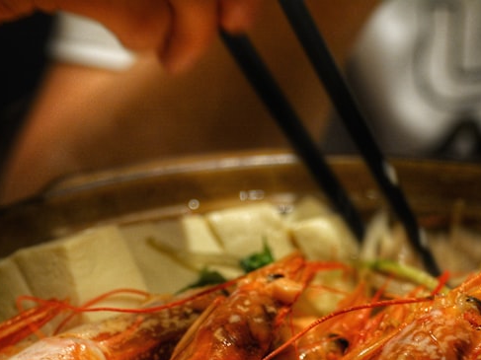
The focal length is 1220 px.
What would you say the width of the black chopstick at pixel [292, 127] is? Reply in plain English.
Answer:
It's about 0.8 centimeters across.
If I'm looking through this camera, how far away is the black chopstick at pixel [292, 127]? Reply in plain English.
Answer:
Around 48.5 centimeters.
